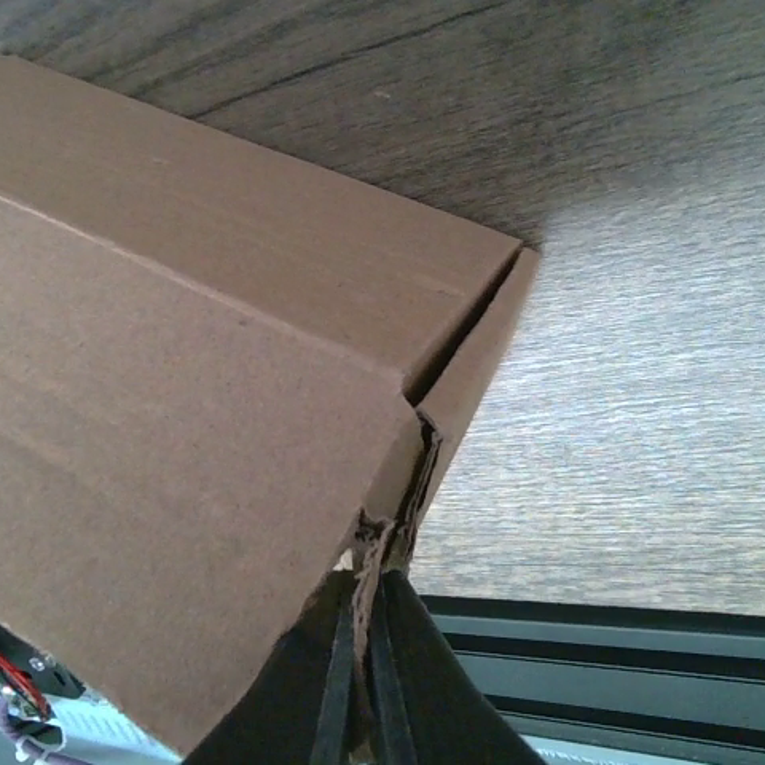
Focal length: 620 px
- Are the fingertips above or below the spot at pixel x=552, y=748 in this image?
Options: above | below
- above
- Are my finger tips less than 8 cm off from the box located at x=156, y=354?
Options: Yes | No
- Yes
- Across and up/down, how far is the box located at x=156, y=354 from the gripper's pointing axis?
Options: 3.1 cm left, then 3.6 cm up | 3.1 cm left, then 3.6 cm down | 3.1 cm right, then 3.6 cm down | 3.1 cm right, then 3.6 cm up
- 3.1 cm left, then 3.6 cm up
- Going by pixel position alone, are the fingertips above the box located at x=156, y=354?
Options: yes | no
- no
